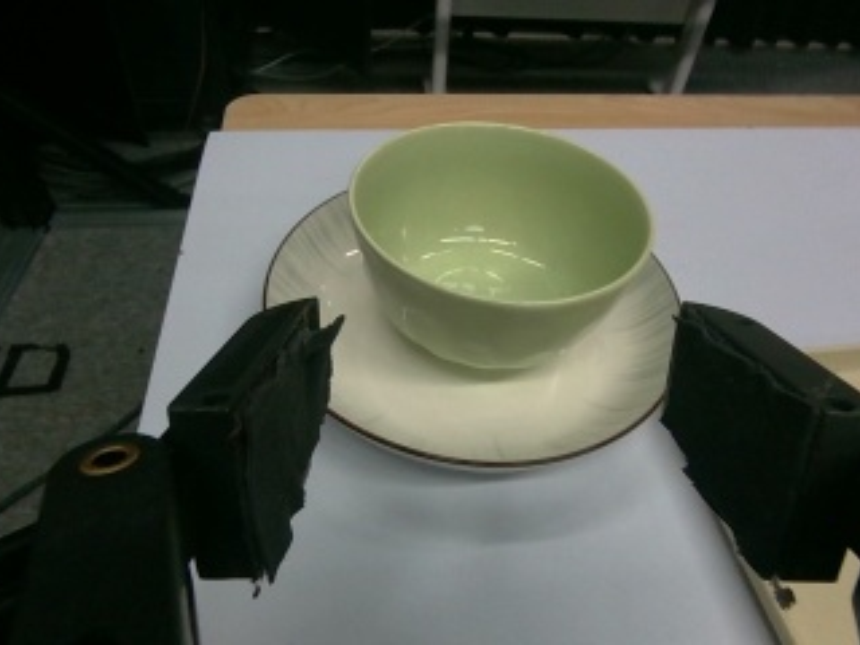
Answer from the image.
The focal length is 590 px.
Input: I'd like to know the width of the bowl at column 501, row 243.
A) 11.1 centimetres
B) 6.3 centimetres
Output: A
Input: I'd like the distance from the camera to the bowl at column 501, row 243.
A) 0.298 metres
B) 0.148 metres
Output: A
